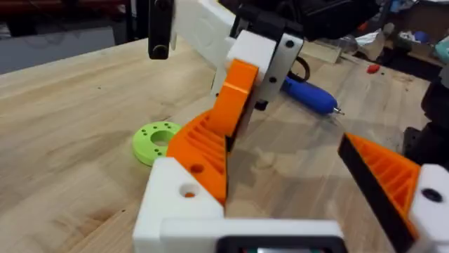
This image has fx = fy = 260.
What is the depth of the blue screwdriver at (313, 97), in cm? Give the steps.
Actual size ≈ 4.6 cm
Endpoints: (309, 107), (318, 87)
Apparent size = sqrt((318 - 309)^2 + (107 - 87)^2) = 22 px
Depth = focal length * actual size / apparent size = 260 * 4.6 / 22 = 54.4 cm
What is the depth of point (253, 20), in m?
0.227
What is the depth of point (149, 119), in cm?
45.2
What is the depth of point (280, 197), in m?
0.356
